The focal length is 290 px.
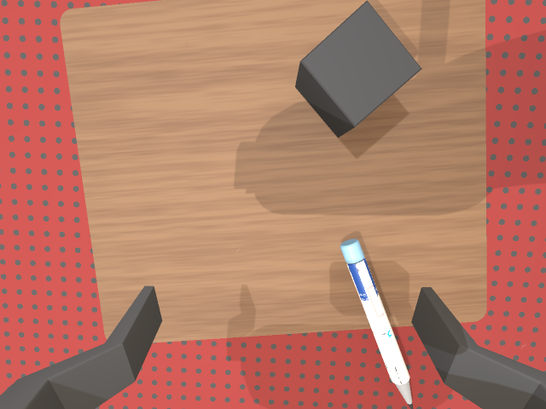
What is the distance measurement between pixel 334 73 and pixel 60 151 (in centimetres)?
20.6

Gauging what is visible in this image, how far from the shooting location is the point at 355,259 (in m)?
0.206

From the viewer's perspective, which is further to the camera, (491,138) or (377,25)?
(491,138)

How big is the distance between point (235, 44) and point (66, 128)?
141 millimetres

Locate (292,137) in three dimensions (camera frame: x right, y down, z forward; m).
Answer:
(0.014, -0.050, 0.212)

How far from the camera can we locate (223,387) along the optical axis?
9.17 inches

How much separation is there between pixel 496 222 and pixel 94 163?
0.308 m

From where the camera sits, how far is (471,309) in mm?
223

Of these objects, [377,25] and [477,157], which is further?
[477,157]

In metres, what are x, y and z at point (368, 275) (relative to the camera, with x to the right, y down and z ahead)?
(0.069, 0.052, 0.208)

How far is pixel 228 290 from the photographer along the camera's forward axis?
22.4 centimetres

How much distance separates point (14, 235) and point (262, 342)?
0.212 m

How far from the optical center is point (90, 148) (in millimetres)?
215

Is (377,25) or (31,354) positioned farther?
(31,354)

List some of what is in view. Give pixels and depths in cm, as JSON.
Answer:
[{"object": "cube", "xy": [354, 70], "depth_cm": 16.0}, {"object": "marker", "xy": [377, 317], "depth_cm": 21.0}]

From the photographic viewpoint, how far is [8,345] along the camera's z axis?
0.232 meters

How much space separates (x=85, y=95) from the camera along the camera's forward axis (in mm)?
211

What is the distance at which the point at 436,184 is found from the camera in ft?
0.701
